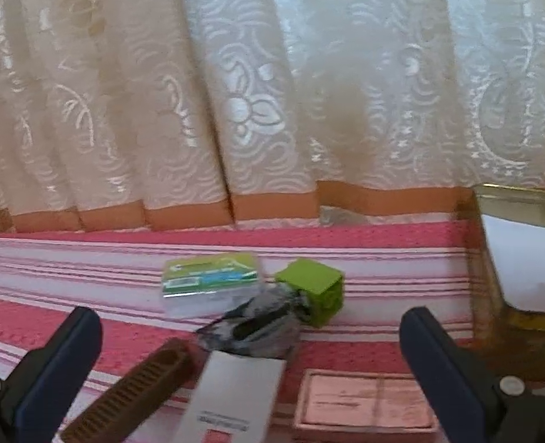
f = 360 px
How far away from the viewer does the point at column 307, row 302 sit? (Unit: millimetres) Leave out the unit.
237
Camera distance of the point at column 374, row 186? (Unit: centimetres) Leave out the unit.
35.7
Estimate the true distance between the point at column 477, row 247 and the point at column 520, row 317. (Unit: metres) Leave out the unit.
0.103
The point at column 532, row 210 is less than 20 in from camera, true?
Yes
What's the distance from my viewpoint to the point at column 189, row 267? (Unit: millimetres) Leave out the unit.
274
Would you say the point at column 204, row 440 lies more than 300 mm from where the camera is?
No
